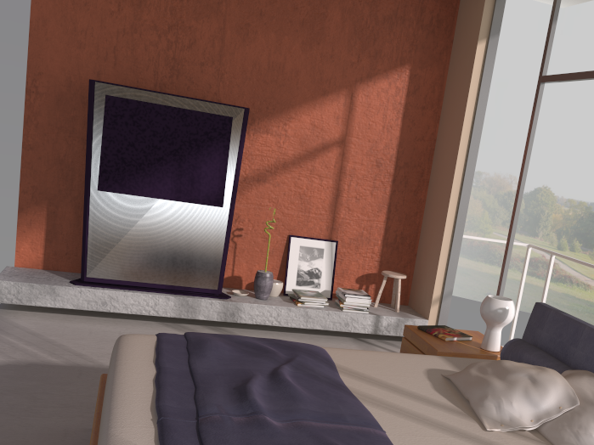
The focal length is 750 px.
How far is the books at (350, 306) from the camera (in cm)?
682.3
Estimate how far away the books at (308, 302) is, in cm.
673.1
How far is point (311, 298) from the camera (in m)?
6.710
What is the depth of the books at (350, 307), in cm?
684.9
